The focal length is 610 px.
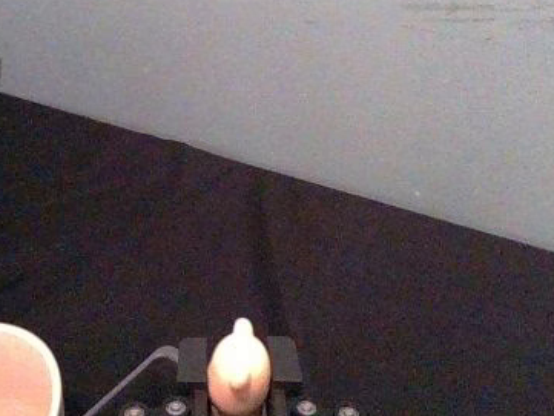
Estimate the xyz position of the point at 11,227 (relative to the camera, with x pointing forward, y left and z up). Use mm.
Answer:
(519, 237, -18)

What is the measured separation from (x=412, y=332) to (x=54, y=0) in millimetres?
501

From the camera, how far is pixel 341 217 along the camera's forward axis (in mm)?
476

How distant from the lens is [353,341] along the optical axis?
378mm

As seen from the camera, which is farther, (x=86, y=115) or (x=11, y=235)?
(x=86, y=115)

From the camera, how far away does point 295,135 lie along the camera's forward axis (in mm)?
517

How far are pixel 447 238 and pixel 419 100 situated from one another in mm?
99

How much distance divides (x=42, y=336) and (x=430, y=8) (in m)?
0.34

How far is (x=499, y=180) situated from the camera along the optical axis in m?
0.43

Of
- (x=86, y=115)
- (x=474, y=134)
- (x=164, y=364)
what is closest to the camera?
(x=164, y=364)

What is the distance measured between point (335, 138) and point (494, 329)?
0.625 ft

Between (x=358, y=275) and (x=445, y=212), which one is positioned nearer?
(x=358, y=275)

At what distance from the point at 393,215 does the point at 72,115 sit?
1.383ft

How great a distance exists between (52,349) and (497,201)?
320mm

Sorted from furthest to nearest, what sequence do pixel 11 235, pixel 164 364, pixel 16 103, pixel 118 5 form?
pixel 16 103 → pixel 118 5 → pixel 11 235 → pixel 164 364

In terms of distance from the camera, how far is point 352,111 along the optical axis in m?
0.47

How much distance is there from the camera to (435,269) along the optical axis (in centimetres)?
41.9

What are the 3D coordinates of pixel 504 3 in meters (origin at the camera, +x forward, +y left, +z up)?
(0.361, -0.132, 0.120)

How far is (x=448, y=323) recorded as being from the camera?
382mm

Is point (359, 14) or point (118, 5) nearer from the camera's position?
point (359, 14)

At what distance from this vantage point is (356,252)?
1.447ft

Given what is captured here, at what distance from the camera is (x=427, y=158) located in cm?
45.1

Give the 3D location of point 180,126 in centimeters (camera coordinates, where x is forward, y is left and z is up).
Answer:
(60.5, 9.8, 8.3)
